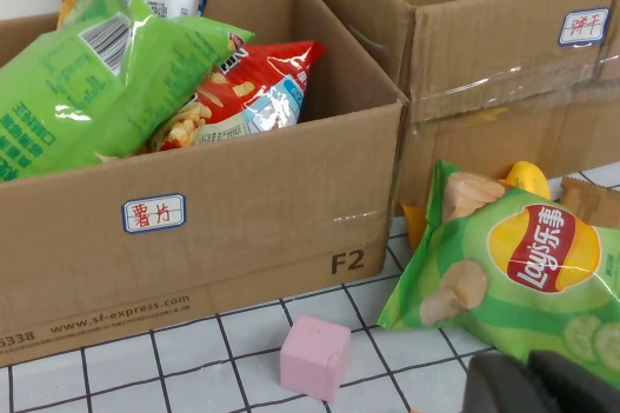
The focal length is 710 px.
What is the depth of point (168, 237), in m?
0.441
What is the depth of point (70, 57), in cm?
40.5
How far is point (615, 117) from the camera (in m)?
0.573
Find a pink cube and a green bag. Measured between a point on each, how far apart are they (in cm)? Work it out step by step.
Pink cube: pixel (315, 350), depth ≈ 43.9 cm
Green bag: pixel (87, 92), depth ≈ 39.9 cm
Gap across the image ≈ 20.1 cm
Depth gap = 43.9 - 39.9 = 4.0 cm
Distance = sqrt(gap across the image^2 + depth gap^2) = sqrt(20.1^2 + 4.0^2) = 20.5 cm
